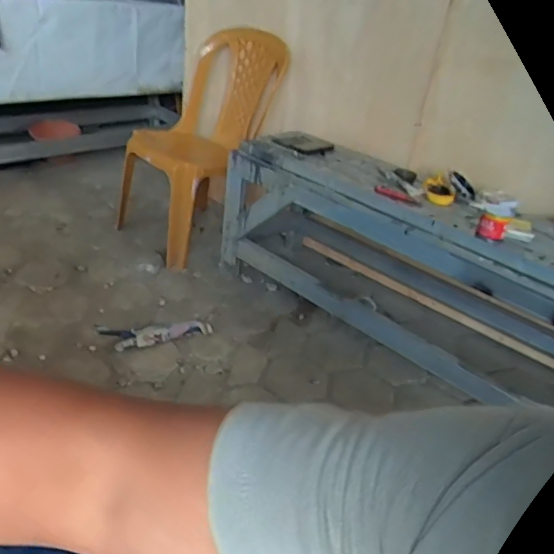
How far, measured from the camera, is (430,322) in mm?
1703

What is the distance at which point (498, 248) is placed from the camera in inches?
46.62

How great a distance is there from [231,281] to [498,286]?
38.47 inches

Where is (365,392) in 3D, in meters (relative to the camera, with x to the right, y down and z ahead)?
(0.250, 0.326, 1.425)

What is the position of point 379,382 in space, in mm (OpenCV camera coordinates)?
(310, 319, 1524)

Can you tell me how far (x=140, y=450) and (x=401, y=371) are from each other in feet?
4.366

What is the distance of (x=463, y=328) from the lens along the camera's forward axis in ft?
5.577

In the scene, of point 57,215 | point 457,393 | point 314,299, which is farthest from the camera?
point 57,215

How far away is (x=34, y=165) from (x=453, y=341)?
2.087 metres

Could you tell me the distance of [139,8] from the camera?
2.251 m

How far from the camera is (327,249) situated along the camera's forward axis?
6.640 feet

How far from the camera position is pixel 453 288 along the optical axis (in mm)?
1575

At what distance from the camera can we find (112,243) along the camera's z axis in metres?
2.144

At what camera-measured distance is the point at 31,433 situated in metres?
0.289

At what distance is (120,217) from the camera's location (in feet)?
6.981

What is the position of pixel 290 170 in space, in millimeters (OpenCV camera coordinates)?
(44, -339, 1596)

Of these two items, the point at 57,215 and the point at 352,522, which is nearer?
the point at 352,522

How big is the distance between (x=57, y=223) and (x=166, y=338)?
0.844 meters

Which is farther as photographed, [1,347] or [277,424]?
[1,347]

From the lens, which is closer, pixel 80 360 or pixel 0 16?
pixel 80 360

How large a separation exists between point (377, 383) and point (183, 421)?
1275 mm

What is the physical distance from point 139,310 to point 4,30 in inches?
51.85

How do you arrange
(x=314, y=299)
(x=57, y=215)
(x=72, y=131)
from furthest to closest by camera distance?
1. (x=72, y=131)
2. (x=57, y=215)
3. (x=314, y=299)
